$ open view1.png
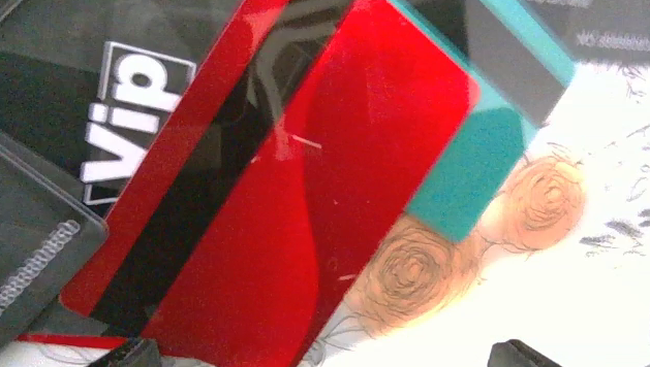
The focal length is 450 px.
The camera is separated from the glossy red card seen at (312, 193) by 10cm.
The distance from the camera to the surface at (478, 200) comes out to 11cm.
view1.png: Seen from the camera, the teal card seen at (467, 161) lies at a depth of 11cm.
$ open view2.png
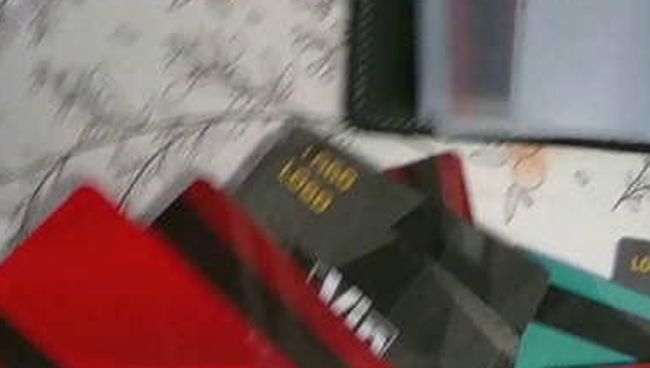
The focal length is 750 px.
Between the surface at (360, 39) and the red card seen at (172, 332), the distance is 9cm.
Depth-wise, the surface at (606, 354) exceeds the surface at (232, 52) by 4cm.
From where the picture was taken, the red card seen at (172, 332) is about 18cm away.
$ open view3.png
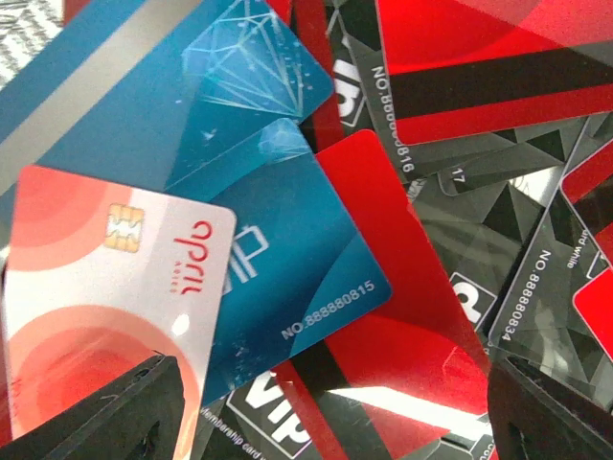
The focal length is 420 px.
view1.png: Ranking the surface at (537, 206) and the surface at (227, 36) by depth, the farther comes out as the surface at (537, 206).
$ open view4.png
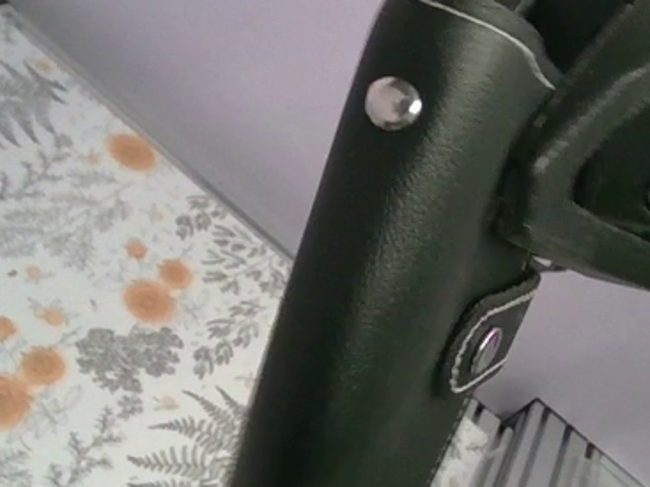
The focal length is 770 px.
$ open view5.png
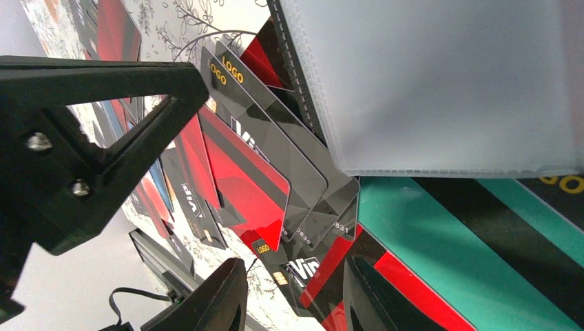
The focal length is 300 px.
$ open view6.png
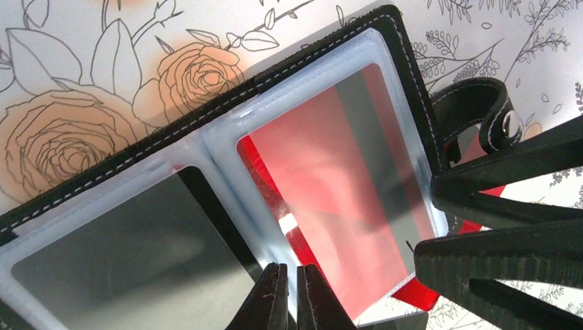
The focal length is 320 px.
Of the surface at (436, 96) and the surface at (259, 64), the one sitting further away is the surface at (436, 96).
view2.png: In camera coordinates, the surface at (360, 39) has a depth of 19cm.
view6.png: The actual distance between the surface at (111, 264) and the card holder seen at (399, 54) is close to 11cm.
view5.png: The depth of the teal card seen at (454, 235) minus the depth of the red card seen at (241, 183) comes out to -8cm.
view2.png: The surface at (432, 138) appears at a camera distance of 20cm.
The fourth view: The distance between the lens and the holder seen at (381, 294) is 12cm.
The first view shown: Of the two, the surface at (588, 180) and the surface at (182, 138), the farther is the surface at (588, 180).
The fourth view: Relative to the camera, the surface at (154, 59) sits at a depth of 80cm.
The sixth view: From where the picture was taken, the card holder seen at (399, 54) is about 11cm away.
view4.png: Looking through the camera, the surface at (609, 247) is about 15cm away.
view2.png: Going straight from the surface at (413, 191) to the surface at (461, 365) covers 5cm.
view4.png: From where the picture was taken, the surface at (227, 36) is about 75cm away.
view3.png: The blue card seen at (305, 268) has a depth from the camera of 11cm.
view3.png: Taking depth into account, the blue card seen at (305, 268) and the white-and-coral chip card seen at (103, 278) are 5cm apart.
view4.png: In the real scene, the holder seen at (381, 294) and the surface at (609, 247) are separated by 6cm, point to point.
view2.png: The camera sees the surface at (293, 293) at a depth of 19cm.
